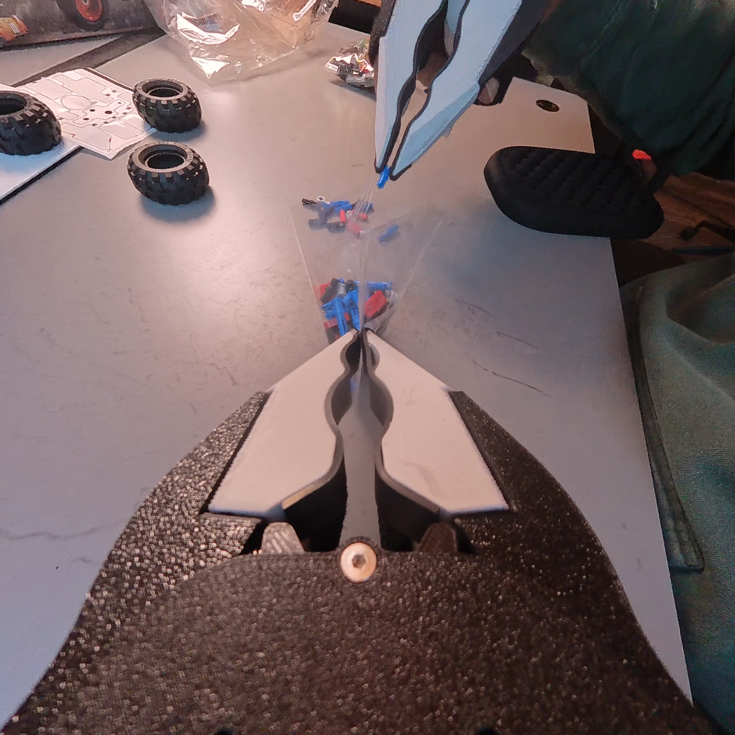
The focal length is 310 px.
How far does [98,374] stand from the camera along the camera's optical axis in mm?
178

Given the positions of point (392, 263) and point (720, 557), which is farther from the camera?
point (392, 263)

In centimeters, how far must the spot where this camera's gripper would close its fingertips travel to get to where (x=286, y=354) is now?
7.2

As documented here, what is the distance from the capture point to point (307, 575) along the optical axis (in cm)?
5.0

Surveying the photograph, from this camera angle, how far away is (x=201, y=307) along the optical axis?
8.24 inches

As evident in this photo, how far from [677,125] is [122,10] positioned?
2.040ft

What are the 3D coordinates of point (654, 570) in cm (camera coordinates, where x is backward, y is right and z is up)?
(-16.5, 15.4, -10.9)

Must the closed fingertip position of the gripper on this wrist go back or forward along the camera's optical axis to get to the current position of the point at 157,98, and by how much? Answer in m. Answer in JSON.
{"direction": "forward", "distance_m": 0.126}

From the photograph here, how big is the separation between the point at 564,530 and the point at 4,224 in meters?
0.364

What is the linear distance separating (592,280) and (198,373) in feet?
1.076

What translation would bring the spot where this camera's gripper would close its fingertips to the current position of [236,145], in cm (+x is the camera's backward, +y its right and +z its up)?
(-15.3, -13.0, 20.5)

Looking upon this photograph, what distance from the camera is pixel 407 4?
0.168 m

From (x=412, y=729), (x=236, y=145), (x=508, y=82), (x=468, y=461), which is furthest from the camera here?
(x=236, y=145)

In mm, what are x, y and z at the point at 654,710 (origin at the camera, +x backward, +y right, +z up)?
(-39, 37, -44)

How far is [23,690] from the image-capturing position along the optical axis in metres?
0.116

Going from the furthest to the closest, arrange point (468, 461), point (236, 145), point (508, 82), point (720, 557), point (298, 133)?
point (298, 133) > point (236, 145) > point (508, 82) > point (720, 557) > point (468, 461)

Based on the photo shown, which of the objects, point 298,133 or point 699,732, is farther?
point 298,133

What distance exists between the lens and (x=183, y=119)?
29.3 cm

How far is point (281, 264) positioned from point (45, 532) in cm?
20.0

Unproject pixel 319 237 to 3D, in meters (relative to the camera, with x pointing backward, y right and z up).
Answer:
(-0.259, -0.041, 0.109)

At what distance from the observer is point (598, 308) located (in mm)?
260

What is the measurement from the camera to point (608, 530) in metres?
0.173

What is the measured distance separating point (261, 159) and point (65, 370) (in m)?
0.248

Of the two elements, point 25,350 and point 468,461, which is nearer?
point 468,461

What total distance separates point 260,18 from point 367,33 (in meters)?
0.217

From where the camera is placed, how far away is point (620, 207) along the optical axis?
306 millimetres

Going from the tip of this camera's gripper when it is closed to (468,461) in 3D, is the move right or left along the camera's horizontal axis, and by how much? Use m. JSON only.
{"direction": "right", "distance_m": 0.025}
